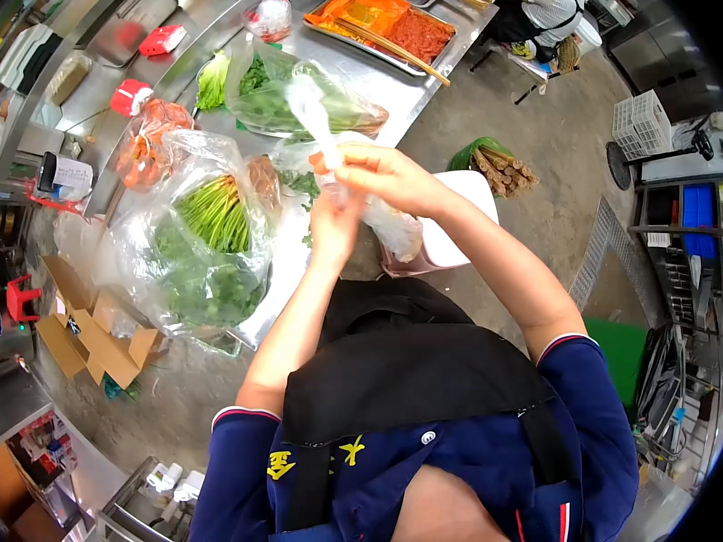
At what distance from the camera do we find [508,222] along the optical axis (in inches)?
64.06

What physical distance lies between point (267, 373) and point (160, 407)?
1.799 metres

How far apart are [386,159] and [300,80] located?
12.2 centimetres

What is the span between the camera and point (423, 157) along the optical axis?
1.365 m

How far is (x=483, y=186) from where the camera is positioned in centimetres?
86.7

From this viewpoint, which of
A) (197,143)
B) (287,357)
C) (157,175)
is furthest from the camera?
(157,175)

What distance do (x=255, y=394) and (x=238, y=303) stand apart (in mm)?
260

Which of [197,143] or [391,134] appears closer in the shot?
[197,143]

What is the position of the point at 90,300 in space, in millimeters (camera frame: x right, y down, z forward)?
(-1474, 163, 965)

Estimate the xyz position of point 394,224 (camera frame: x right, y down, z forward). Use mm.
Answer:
(53, -75, 442)

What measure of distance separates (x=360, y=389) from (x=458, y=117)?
5.479 feet

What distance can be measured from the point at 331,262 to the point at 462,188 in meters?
0.707

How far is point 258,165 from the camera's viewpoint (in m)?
0.524

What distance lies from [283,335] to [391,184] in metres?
0.214

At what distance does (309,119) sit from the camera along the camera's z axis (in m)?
0.235

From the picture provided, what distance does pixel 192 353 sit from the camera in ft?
4.294

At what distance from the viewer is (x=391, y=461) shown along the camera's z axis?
155mm

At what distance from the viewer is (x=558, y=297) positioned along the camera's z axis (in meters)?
0.252

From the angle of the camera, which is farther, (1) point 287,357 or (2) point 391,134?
(2) point 391,134

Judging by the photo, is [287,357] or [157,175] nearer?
[287,357]

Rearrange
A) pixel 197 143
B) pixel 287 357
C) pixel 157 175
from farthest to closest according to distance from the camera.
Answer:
pixel 157 175, pixel 197 143, pixel 287 357

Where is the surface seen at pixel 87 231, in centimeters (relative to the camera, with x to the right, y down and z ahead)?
(-81.6, -12.4, 52.2)

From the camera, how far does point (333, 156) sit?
0.252 metres
